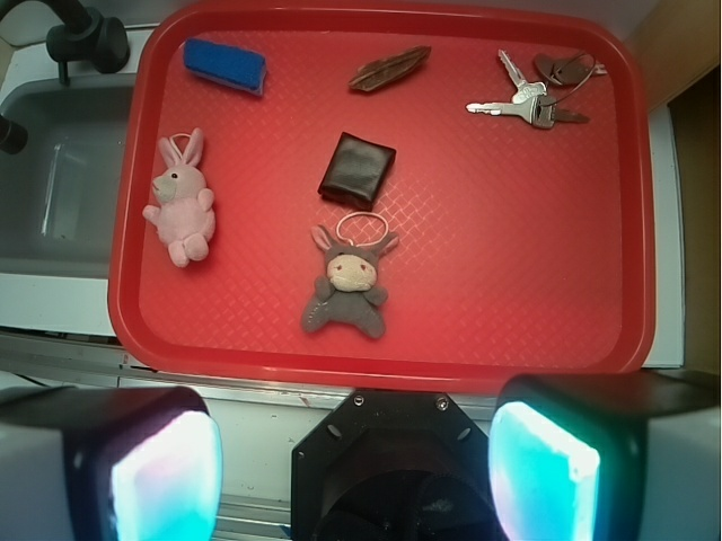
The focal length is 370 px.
(1) From the camera, how far is the point at (306, 417) in cm?
Solution: 28.2 cm
(2) Compute the depth of the point at (34, 79) in camera coordinates. Measure in cm.
Solution: 32.0 cm
(3) Work out how far the blue rectangular sponge is from the camera's viewpoint. Measure in cm. Answer "null" if you can't see it.
Solution: 29.5 cm
